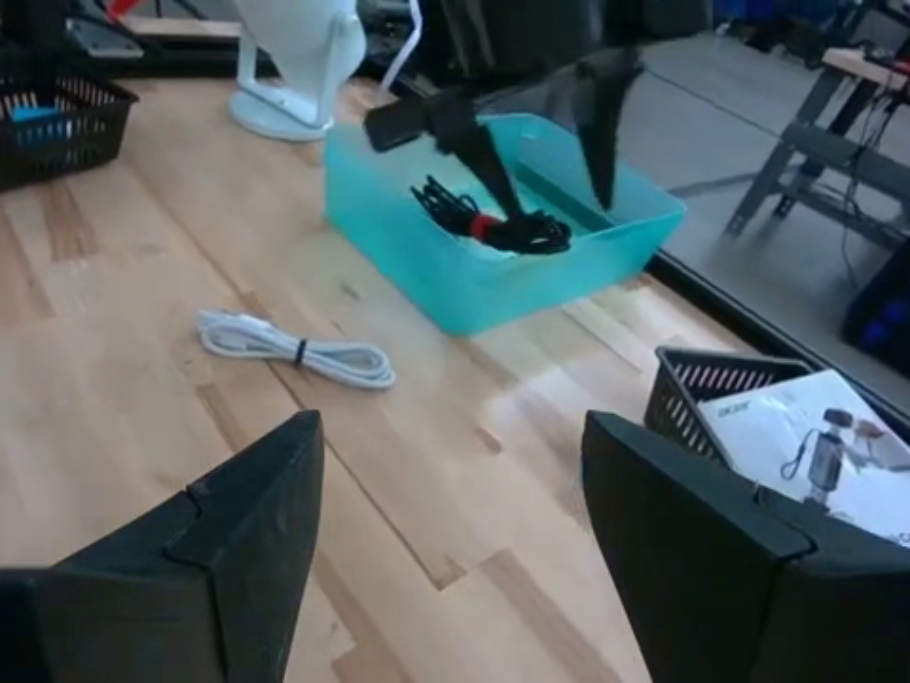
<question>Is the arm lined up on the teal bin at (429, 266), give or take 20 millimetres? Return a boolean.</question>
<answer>false</answer>
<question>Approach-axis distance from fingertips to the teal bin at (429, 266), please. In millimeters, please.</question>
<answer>299</answer>
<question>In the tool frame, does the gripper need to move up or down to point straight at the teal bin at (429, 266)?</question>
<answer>down</answer>
